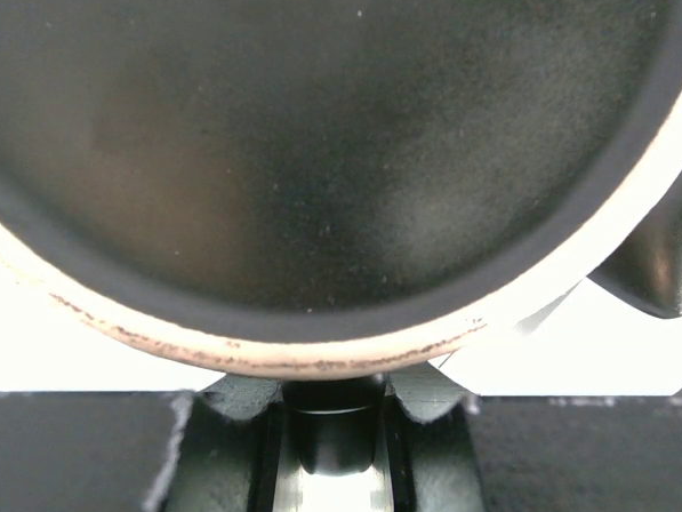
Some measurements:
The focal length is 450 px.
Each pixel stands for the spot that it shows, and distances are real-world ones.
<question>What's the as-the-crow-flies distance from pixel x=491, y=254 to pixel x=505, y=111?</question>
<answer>0.021m</answer>
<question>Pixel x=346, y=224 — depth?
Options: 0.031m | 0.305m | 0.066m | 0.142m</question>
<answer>0.066m</answer>
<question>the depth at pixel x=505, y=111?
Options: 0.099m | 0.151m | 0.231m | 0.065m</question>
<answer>0.065m</answer>
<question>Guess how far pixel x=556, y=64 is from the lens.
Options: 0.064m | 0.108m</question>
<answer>0.064m</answer>
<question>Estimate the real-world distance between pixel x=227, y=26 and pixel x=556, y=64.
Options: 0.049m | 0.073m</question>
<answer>0.049m</answer>
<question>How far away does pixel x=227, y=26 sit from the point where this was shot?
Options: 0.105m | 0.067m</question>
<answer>0.067m</answer>
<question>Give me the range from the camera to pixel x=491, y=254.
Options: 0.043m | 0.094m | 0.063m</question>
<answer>0.063m</answer>
